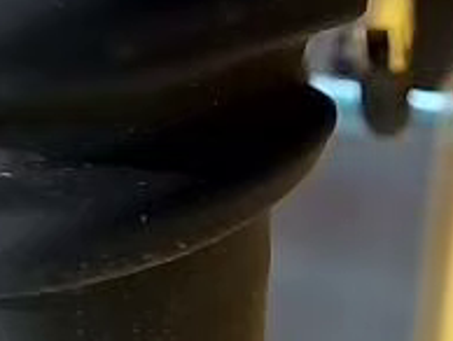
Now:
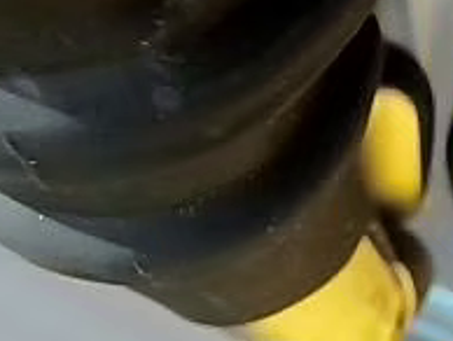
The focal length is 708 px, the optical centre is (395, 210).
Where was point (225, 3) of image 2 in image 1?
on the gripper
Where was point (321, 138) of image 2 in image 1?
on the gripper
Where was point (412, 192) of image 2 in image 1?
moved
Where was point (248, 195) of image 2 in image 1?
on the gripper
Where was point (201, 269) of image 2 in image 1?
on the gripper
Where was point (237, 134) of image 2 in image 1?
on the gripper
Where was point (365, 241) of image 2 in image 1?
on the gripper
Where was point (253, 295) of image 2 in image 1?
on the gripper
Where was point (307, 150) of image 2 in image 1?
on the gripper
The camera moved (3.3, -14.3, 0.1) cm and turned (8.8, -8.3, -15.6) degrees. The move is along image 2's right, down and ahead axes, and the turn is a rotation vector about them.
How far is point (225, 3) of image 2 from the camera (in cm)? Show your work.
Same point in image 1: it moves with the camera, so can't triangulate
Depth by eye ≈ 5.6 cm
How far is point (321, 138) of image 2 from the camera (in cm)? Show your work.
Same point in image 1: it moves with the camera, so can't triangulate
Depth by eye ≈ 7.3 cm
